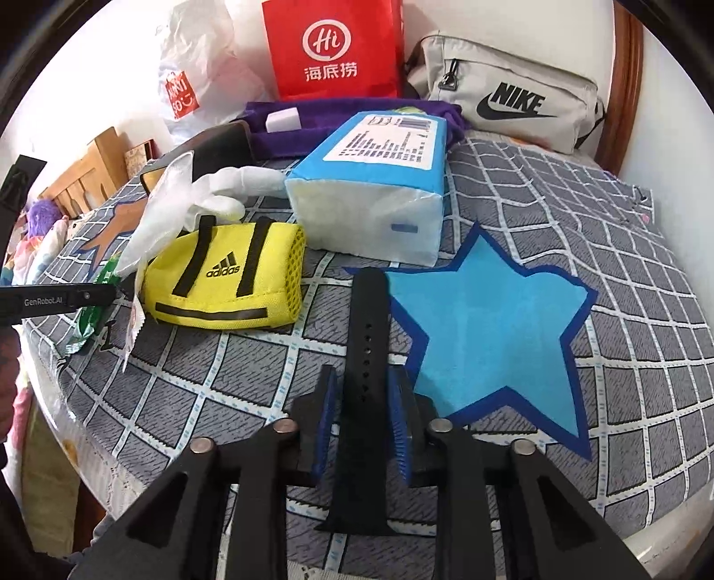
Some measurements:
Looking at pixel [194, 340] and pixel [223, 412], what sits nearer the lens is pixel [223, 412].
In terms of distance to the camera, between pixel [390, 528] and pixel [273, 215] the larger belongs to pixel [273, 215].
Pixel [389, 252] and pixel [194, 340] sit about 0.131 m from each other.
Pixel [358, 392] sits 0.116 m from the camera.
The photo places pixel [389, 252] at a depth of 0.166 m.
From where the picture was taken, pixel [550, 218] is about 0.180 m away.
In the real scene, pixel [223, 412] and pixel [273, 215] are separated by 0.161 m, point to point.
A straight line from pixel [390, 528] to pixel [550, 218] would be 0.236 m long.
